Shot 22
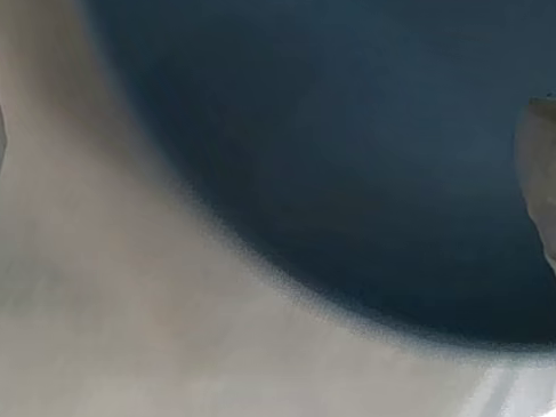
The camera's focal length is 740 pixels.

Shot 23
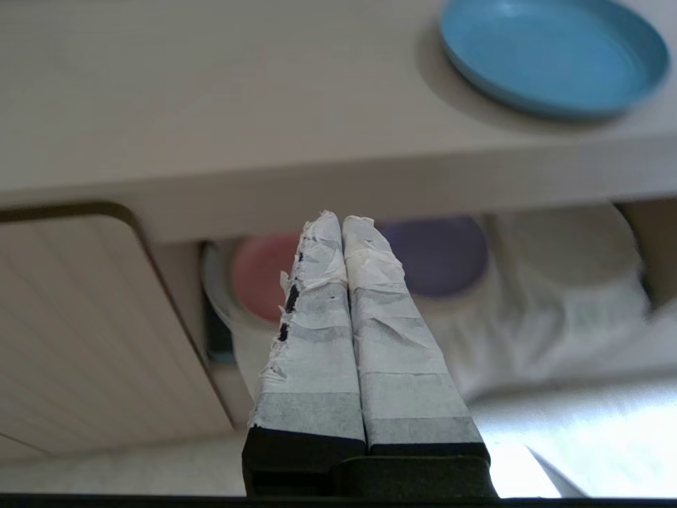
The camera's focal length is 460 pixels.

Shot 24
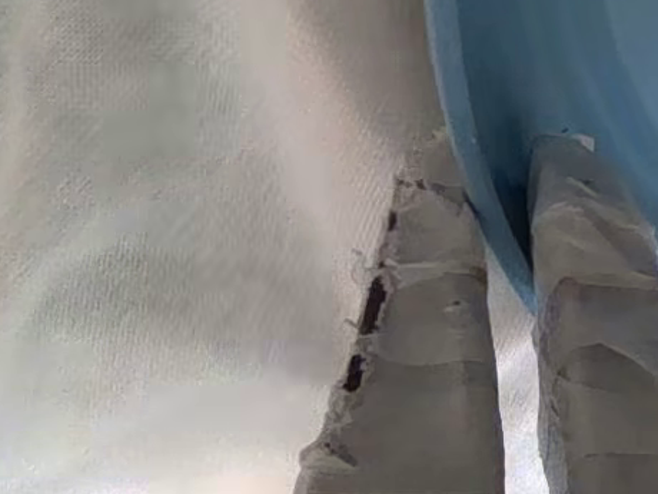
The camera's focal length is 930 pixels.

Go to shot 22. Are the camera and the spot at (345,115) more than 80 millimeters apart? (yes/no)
yes
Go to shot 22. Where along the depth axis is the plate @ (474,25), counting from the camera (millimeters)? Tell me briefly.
Looks like 167 millimeters.
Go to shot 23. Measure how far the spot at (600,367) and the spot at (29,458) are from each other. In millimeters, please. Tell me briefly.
Straight line: 1249 millimeters.
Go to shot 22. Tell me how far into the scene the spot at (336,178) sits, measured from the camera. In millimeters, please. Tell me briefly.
Depth: 158 millimeters.
